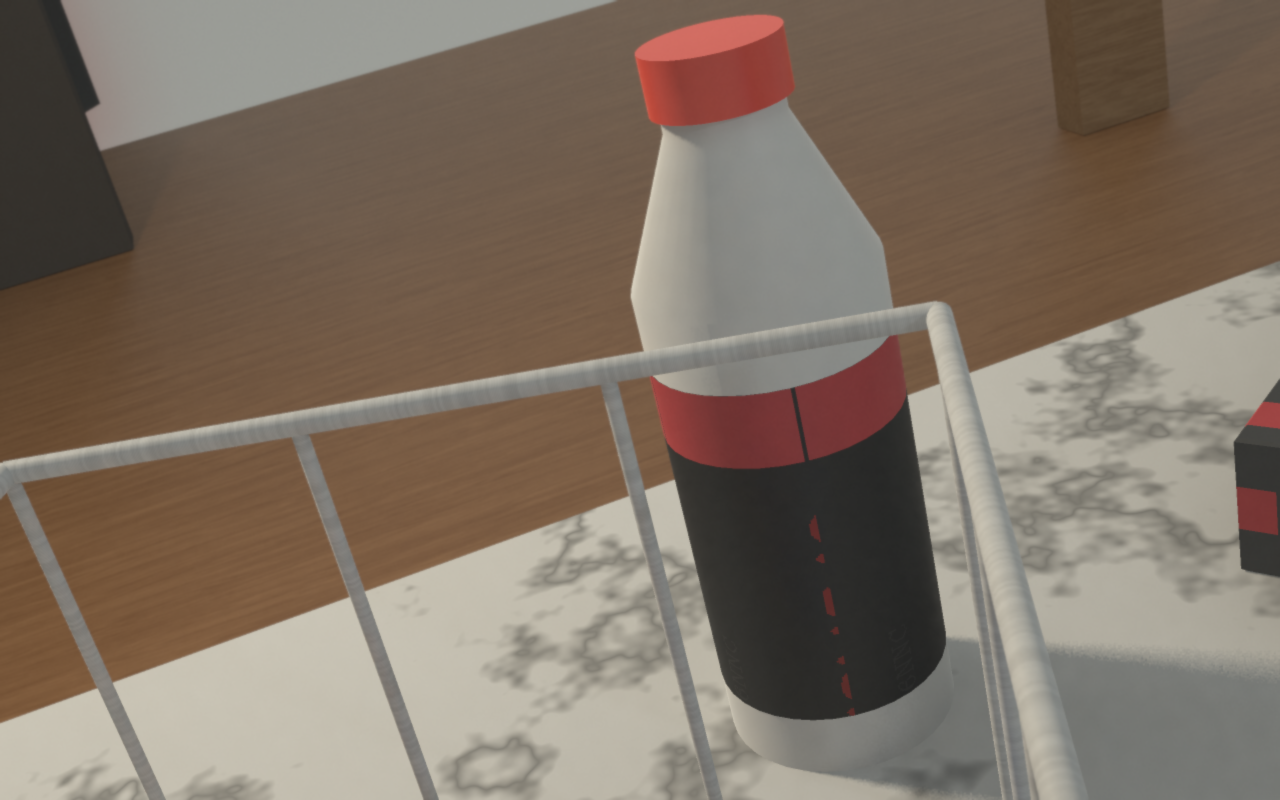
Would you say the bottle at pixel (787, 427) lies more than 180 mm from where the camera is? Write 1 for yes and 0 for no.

1

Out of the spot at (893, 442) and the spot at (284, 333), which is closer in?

The spot at (893, 442).

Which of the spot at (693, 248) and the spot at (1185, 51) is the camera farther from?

The spot at (1185, 51).

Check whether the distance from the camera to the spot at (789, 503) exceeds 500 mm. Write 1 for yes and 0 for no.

0

